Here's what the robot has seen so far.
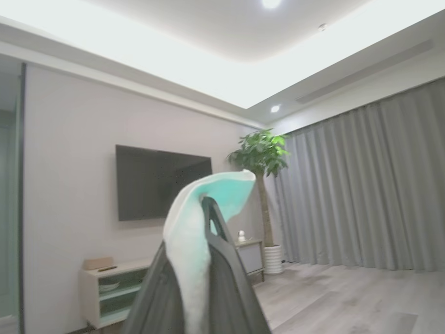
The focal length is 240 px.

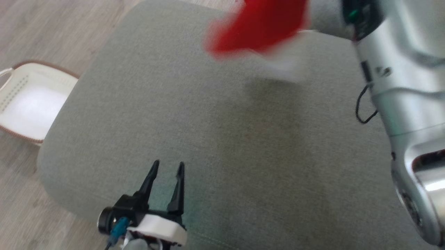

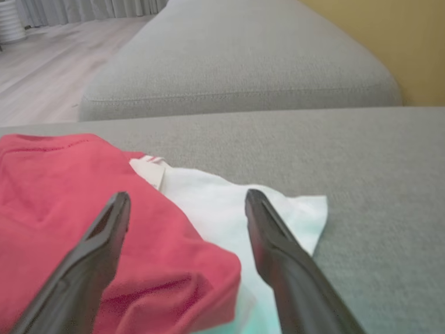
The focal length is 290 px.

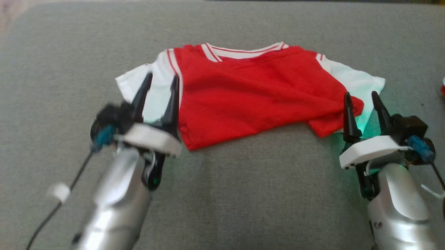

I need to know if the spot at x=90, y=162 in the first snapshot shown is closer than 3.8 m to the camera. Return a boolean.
True
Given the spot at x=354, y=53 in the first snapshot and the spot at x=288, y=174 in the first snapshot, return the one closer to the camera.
spot at x=354, y=53 in the first snapshot
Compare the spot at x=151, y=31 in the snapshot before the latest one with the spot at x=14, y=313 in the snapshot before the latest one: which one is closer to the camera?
spot at x=14, y=313 in the snapshot before the latest one
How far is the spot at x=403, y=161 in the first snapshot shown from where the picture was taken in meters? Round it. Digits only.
3.0
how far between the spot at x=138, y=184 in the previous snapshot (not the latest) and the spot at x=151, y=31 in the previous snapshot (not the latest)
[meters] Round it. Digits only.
0.7
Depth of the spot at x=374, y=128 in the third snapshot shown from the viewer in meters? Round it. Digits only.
0.3
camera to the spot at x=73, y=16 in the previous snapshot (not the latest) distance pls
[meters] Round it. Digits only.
3.2
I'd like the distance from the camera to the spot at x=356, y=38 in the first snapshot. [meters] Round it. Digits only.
2.6
